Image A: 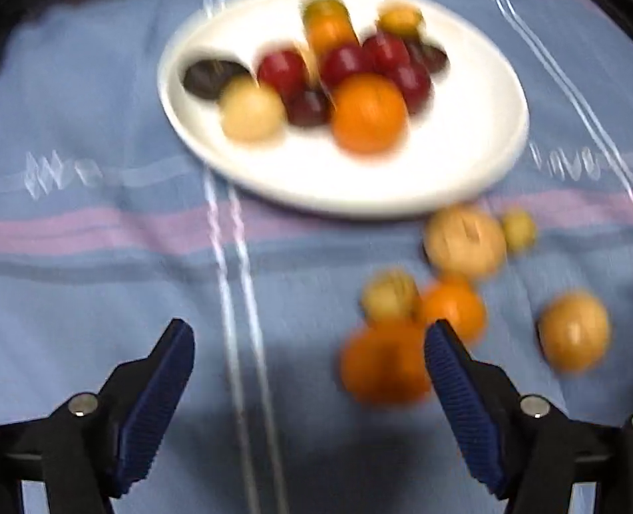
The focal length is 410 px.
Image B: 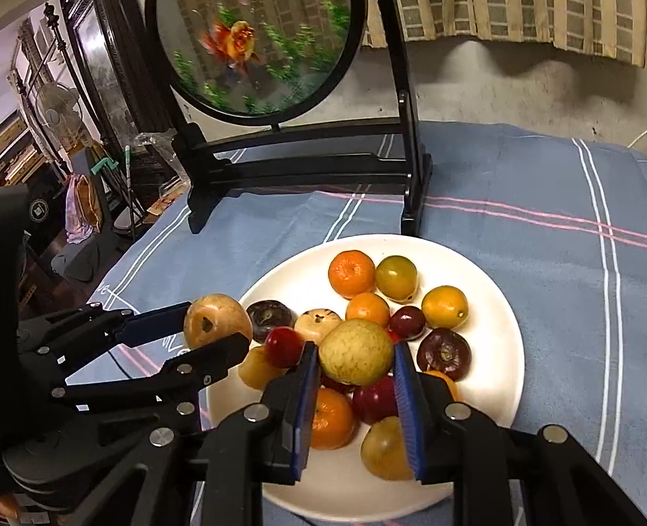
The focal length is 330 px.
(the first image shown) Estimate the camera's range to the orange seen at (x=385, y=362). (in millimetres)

roughly 163 millimetres

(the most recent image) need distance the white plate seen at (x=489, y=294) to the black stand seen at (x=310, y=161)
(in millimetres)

roughly 281 millimetres

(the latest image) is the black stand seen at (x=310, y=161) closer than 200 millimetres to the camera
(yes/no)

no

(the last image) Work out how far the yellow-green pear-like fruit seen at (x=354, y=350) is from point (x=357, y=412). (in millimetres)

roughly 122 millimetres

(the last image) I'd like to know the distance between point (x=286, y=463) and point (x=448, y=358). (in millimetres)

roughly 183 millimetres

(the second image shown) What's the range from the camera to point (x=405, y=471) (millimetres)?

roughly 165 millimetres

